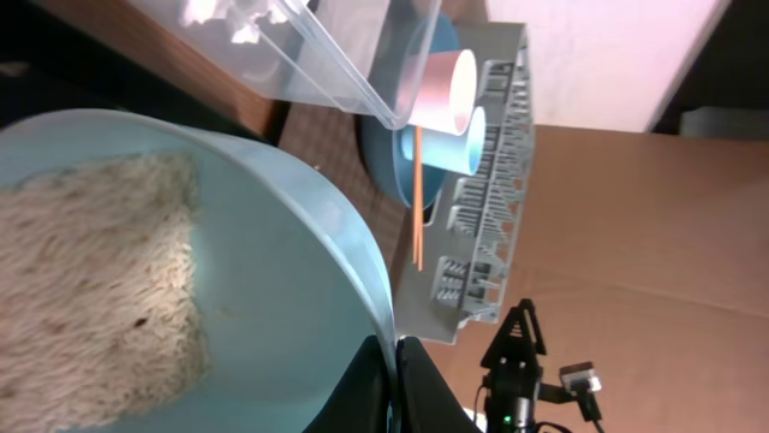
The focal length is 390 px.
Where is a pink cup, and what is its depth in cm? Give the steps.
Position in the image: (445, 104)
Endpoints: (437, 130), (456, 52)
Apparent span = √((456 - 437)² + (130 - 52)²) = 80 px
Actual span ≈ 6.9 cm
Distance from the camera = focal length · actual span / apparent span = 390 · 6.9 / 80 = 33.6 cm
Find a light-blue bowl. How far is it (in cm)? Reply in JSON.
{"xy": [292, 271], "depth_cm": 12.6}
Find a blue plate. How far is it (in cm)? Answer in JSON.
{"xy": [391, 168], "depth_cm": 35.4}
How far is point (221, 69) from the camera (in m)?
0.220
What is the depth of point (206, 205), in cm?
12.5
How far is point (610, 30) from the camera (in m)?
0.699
